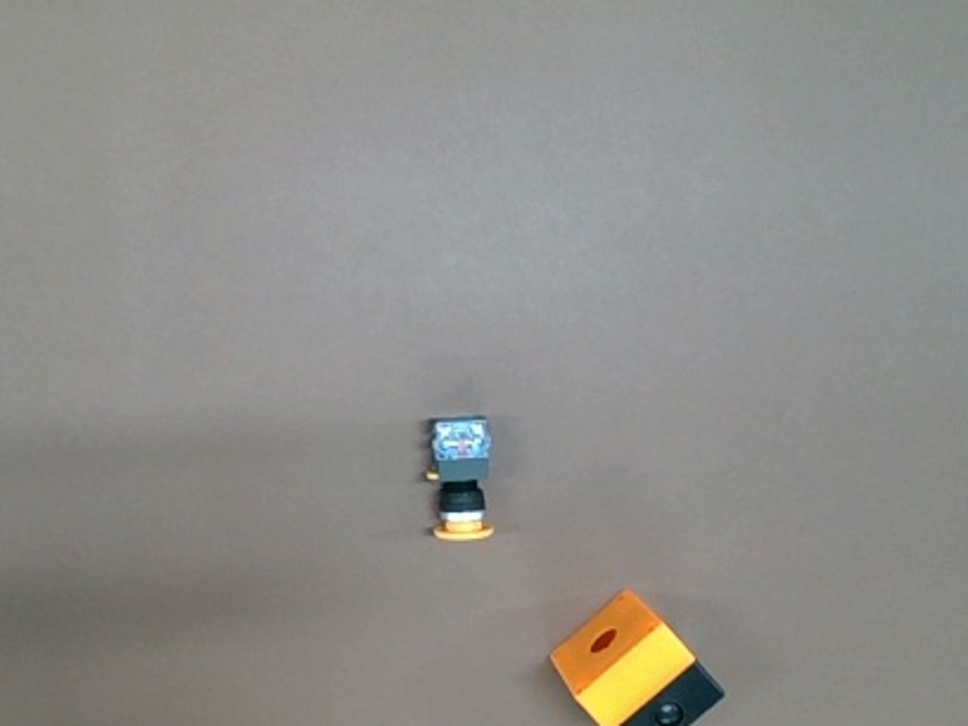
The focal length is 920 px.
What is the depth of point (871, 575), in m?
0.628
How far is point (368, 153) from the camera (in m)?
0.557
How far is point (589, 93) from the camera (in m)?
0.556
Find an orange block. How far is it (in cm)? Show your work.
Pixel: (622, 656)
Opposite edges: (577, 697), (663, 622)
Size in pixels = √((663 − 577)² + (697 − 622)²) = 114 px
Physical size ≈ 6.9 cm
Distance from the camera = focal length × physical size ÷ size in pixels = 920 × 6.9 ÷ 114 = 55.7 cm
